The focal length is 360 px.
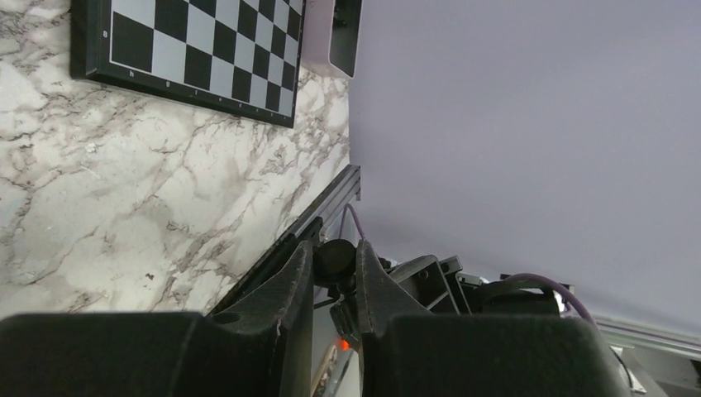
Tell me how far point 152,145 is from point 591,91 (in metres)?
0.68

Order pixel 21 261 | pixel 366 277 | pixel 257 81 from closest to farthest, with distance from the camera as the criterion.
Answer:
pixel 366 277 < pixel 21 261 < pixel 257 81

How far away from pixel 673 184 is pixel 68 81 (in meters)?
0.87

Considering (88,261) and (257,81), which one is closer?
(88,261)

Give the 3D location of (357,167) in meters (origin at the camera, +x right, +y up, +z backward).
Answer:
(0.009, 0.081, -0.826)

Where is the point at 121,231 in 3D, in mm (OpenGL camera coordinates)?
(-183, -23, -280)

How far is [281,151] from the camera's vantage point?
0.50m

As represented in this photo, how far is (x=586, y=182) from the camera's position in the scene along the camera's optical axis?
0.69 meters

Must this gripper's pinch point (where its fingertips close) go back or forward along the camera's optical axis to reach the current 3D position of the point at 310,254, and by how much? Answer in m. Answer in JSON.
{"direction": "back", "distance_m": 0.025}

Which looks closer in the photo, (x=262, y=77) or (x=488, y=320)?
(x=488, y=320)

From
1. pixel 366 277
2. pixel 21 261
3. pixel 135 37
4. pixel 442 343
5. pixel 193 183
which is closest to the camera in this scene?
pixel 442 343

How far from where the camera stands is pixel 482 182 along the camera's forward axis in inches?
29.80

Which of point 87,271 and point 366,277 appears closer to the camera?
point 366,277

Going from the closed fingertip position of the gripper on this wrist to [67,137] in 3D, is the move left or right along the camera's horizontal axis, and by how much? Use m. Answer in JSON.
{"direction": "left", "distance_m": 0.180}

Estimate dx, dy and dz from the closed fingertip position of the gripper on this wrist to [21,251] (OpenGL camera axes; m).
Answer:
(-0.196, -0.011, -0.068)

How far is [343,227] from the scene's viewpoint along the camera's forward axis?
80.7 centimetres

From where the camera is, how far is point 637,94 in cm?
59.9

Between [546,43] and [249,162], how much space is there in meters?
0.54

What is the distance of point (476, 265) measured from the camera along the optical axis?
853 millimetres

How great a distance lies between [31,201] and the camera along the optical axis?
218 millimetres

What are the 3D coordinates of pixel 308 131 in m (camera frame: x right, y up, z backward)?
(-0.072, 0.114, -0.571)

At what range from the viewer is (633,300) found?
76.7 cm

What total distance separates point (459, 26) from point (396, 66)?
0.436 ft

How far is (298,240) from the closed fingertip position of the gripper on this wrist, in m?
0.45

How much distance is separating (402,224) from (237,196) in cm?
52.0

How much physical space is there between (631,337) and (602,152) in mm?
426

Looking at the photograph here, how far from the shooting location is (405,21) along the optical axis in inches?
25.93
